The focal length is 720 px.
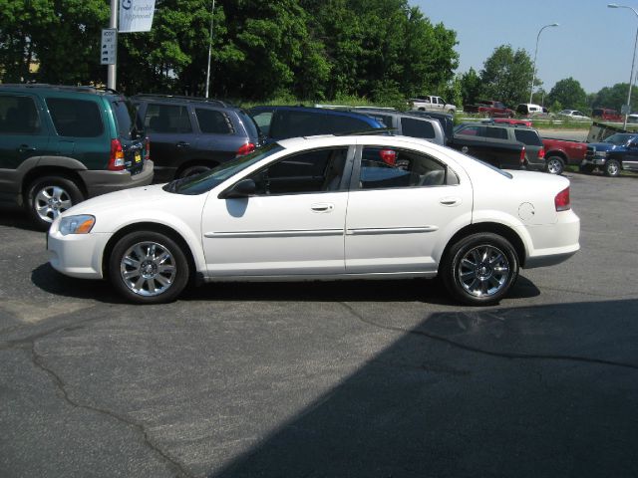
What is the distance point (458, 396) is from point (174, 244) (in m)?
2.92

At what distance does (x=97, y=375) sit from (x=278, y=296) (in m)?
2.37

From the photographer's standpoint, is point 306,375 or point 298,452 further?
point 306,375

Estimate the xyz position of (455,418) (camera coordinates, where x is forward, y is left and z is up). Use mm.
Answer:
(4270, -802, -1060)

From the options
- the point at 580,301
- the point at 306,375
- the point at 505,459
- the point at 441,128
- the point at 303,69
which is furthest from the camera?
the point at 303,69

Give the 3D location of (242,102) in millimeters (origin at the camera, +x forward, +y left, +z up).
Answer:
(48594, 5113, 9189)

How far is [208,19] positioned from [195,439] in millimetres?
41263

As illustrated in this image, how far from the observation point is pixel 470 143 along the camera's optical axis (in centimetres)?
2205

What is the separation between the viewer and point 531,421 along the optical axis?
4.27 m

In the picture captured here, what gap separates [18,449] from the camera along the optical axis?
3.76m

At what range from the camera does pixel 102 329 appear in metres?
5.73

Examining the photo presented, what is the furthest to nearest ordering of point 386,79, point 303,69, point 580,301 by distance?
point 386,79 → point 303,69 → point 580,301

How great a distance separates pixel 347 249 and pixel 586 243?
570 centimetres

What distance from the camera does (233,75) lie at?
49.5 metres

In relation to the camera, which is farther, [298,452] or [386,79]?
[386,79]

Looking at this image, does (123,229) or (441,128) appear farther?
(441,128)

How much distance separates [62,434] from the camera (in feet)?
12.9

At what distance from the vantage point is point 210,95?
4988 centimetres

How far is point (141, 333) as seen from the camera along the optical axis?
5664 mm

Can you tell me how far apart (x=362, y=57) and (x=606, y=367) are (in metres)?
60.9

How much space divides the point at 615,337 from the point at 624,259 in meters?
3.95

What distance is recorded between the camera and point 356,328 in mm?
5969

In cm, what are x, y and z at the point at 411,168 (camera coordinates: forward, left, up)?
(667, -85, 65)
